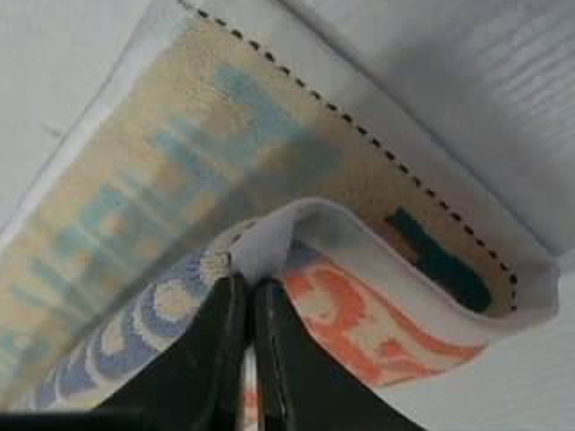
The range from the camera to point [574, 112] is 5.9 in.
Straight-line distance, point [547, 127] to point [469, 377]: 4.0 in.
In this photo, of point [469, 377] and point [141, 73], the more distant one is point [469, 377].
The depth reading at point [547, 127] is 6.1 in.
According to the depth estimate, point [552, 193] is 6.6 in from the camera.
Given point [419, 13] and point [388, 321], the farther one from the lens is point [388, 321].
